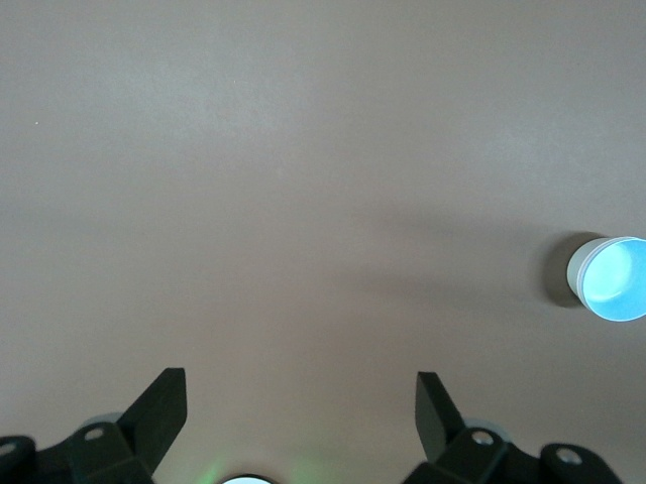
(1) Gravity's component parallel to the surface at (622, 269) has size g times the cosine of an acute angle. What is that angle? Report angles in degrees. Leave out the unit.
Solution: 82
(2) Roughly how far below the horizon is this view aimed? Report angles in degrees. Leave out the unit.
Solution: 79
